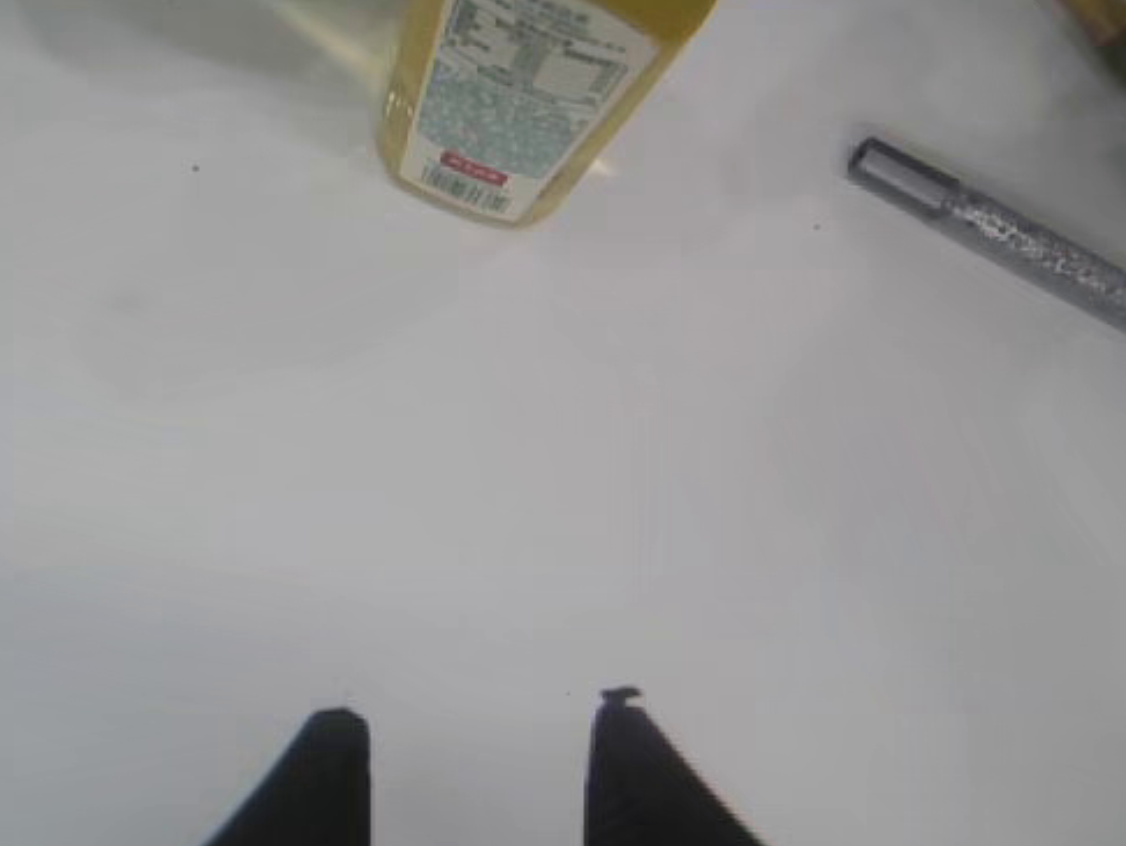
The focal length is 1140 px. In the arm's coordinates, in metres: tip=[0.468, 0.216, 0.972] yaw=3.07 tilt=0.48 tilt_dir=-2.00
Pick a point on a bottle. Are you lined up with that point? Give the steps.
Bottle: pixel (522, 70)
Going straight down, the gripper lands at: (337, 662)
Error right in the picture ~ 0.030 m
Error up in the picture ~ 0.131 m
Picture right, in the arm's axes = (cos(yaw), sin(yaw)) = (cos(3.07), sin(3.07)) = (-0.997, 0.072)
Picture up, in the arm's axes = (-sin(yaw), cos(yaw)) = (-0.072, -0.997)
Move = error right * picture right + error up * picture up = 0.030 * (-0.997, 0.072) + 0.131 * (-0.072, -0.997) = (-0.039, -0.128) m
Goal = tip + move = (0.468, 0.216) + (-0.039, -0.128) = (0.429, 0.088) m
Distance to move = sqrt((-0.039)**2 + (-0.128)**2) = 0.134 m
Lined up (within 0.02 m)? 0.134 >= 0.02, so no
